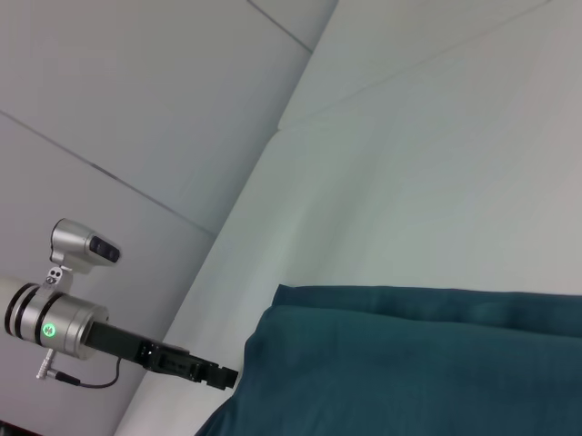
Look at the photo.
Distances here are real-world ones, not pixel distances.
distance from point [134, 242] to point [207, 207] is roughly 145 mm
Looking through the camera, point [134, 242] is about 976 mm away.
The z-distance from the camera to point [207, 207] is 1025 mm.
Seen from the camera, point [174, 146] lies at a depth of 991 mm.
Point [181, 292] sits 1022 mm from the camera.
